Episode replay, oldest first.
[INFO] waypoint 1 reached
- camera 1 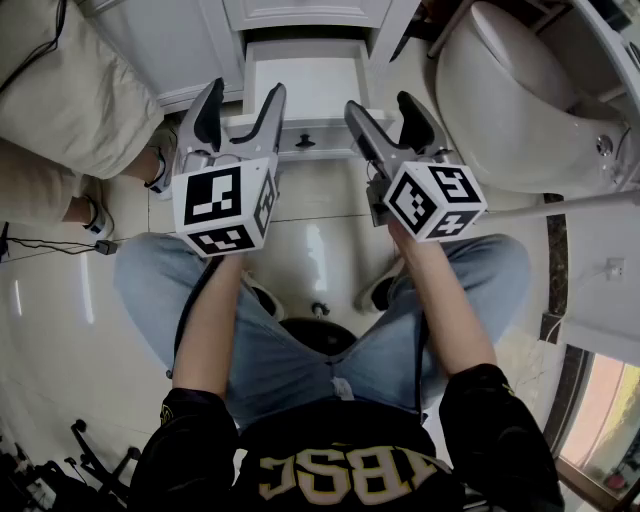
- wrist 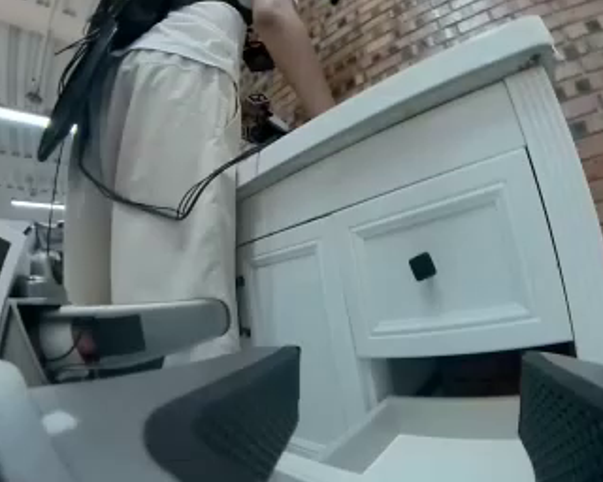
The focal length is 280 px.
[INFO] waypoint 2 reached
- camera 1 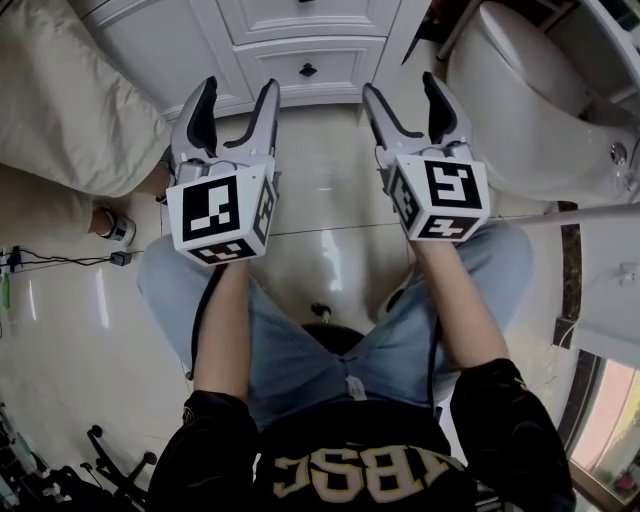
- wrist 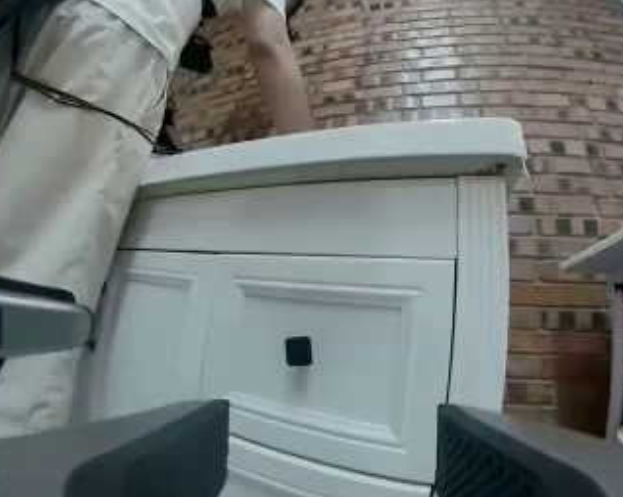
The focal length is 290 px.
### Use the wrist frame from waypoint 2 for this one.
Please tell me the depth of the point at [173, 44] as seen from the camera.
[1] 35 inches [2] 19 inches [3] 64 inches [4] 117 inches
[2]

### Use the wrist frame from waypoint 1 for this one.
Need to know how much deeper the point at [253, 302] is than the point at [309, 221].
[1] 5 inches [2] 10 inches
[1]

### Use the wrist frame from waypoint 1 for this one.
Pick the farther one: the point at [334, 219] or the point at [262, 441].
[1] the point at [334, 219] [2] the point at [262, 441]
[1]

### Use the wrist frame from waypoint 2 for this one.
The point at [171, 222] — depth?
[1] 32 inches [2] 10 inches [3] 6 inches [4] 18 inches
[4]

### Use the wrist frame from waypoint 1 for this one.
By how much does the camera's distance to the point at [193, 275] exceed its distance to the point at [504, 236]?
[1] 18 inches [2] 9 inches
[2]

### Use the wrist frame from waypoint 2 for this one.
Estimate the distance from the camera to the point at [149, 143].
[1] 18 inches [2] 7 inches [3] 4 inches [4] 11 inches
[1]

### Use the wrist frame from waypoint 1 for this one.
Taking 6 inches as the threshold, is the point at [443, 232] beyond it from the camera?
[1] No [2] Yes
[2]

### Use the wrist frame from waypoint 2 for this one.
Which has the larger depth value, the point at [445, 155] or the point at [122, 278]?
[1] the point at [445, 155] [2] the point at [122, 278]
[2]

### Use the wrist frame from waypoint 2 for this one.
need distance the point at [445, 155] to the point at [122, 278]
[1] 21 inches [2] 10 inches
[1]

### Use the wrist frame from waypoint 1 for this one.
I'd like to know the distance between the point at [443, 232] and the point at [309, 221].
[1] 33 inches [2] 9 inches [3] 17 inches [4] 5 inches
[2]

